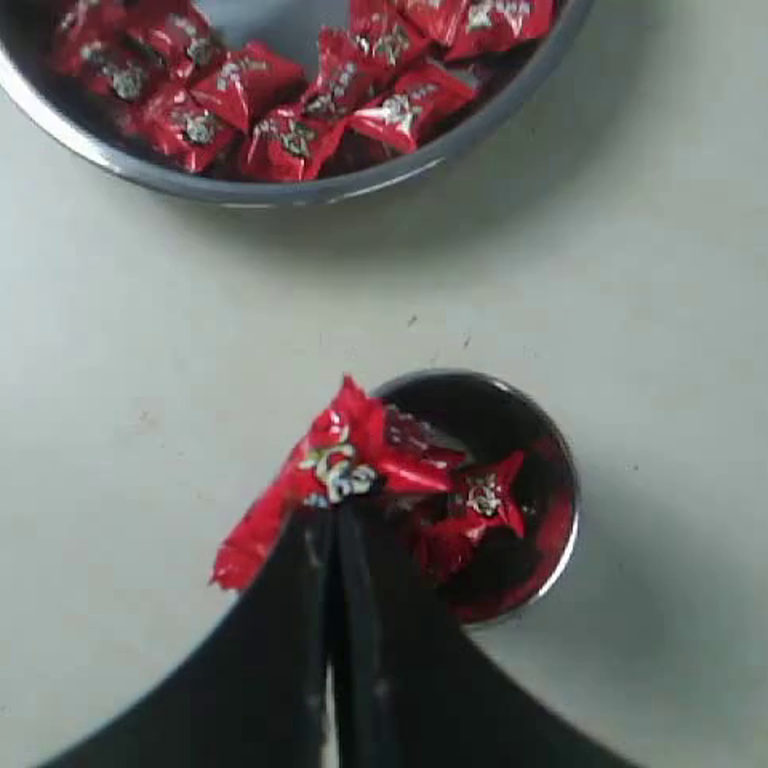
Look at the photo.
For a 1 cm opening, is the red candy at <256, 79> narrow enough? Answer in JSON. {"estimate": false}
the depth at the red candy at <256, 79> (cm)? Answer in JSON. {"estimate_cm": 28.9}
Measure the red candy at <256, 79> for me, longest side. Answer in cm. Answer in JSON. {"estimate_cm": 3.3}
